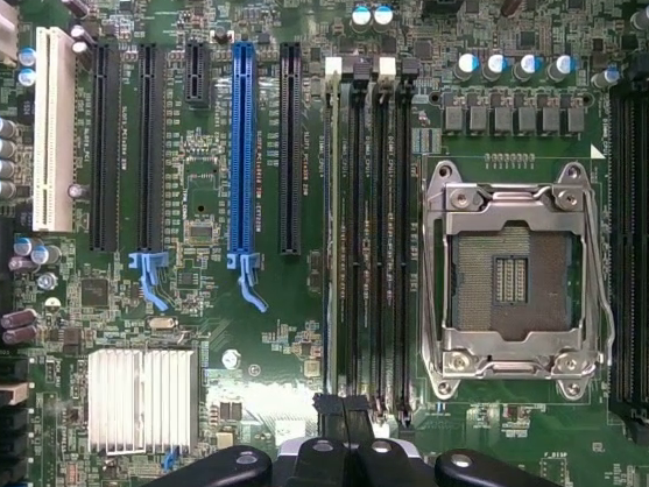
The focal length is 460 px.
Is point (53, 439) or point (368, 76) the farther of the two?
point (53, 439)

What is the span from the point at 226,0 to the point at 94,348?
0.166 meters

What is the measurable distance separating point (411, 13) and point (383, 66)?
0.040 metres

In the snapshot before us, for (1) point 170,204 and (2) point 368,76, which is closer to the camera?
(2) point 368,76

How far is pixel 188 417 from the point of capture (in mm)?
193

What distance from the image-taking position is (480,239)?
0.197 metres

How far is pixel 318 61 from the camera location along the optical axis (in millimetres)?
201

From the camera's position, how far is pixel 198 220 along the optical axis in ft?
0.662

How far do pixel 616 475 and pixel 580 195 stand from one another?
12.3cm

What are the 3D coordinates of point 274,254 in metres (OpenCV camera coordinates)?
(-0.022, 0.005, 0.201)

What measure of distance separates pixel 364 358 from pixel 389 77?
117 mm

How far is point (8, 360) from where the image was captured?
0.647 feet

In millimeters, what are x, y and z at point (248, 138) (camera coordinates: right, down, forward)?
(-32, -45, 194)

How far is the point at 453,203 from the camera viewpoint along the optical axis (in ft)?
0.637

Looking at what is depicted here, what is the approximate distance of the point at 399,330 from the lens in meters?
0.199

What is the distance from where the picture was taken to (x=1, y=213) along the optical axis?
201 mm

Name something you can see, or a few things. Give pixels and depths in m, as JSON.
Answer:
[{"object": "empty CPU socket", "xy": [515, 263], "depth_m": 0.198}]
